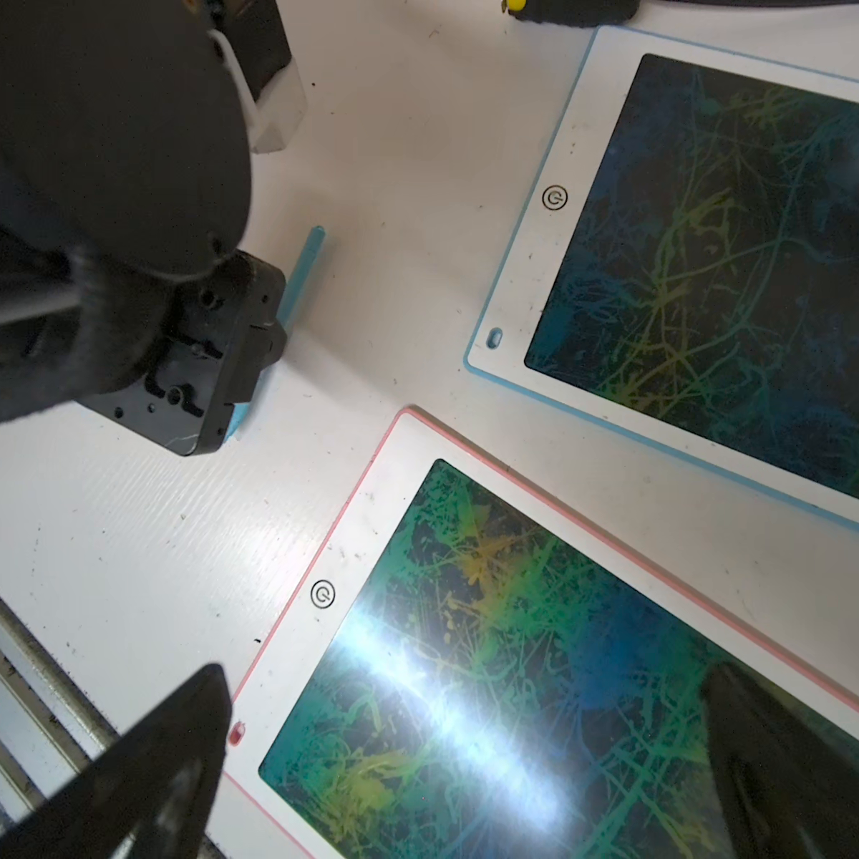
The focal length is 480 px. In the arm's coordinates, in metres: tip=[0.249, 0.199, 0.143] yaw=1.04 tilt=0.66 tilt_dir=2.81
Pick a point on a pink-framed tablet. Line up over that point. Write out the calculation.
Pink-framed tablet: at (470, 702)
Going straight down, the gripper lands at: (497, 598)
Offset right in the picture: about -0.012 m
Offset up in the picture: about -0.043 m
Picture right, in the arm's axes = (cos(yaw), sin(yaw)) = (cos(1.04), sin(1.04)) = (0.506, 0.862)
Picture up, in the arm's axes = (-sin(yaw), cos(yaw)) = (-0.862, 0.506)
Move = offset right * picture right + offset up * picture up = -0.012 * (0.506, 0.862) + (-0.043) * (-0.862, 0.506) = (0.031, -0.032) m
Target = tip + move = (0.249, 0.199) + (0.031, -0.032) = (0.280, 0.167) m
Length of the move = sqrt(0.031^2 + (-0.032)^2) = 0.045 m
Lined up before the move (within 0.02 m)? 0.045 >= 0.02, so no
